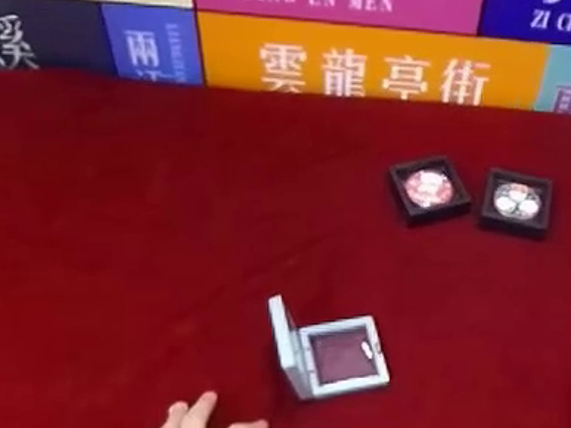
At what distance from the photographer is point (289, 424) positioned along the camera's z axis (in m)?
0.67

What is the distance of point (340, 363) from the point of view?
688 millimetres

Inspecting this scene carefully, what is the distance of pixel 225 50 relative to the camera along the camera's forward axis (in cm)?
92.5

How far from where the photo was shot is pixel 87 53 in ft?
3.14

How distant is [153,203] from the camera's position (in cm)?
82.9

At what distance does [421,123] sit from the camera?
90.3cm

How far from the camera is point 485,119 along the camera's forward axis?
903 mm

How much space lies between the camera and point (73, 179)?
0.85 meters

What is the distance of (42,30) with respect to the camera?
0.94m
